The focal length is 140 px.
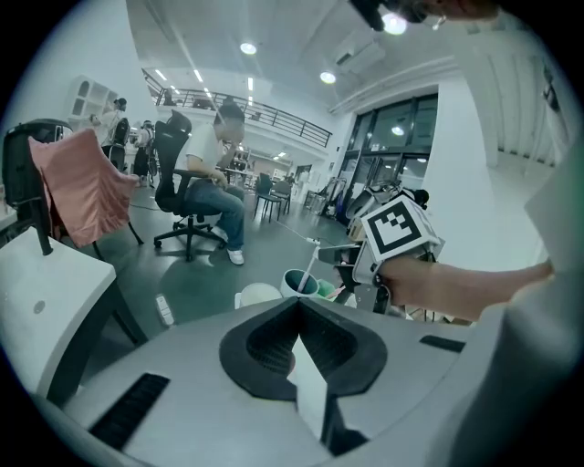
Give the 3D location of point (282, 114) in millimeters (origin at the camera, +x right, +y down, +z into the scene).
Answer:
(-510, -4653, 4479)

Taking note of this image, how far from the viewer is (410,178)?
2637 millimetres

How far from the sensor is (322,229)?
309.0 centimetres

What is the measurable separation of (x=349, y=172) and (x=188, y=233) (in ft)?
16.241

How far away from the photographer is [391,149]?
2.961 metres

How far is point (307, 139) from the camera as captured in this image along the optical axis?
16.864ft

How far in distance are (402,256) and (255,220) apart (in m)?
2.353

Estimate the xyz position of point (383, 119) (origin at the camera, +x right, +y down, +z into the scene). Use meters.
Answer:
(2.930, -3.738, 3.323)

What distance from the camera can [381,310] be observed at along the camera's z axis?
0.515 ft

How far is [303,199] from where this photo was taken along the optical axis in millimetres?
5974

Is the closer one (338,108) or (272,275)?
(272,275)

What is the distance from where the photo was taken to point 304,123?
4829 millimetres

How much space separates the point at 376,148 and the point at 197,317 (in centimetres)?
512.5

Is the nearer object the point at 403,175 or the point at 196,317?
the point at 196,317

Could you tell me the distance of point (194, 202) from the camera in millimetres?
863

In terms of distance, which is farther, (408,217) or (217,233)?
(217,233)

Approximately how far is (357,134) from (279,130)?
3.009m

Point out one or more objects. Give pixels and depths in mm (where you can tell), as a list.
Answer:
- toothbrush [307,271]
- cup [286,285]: 261 mm
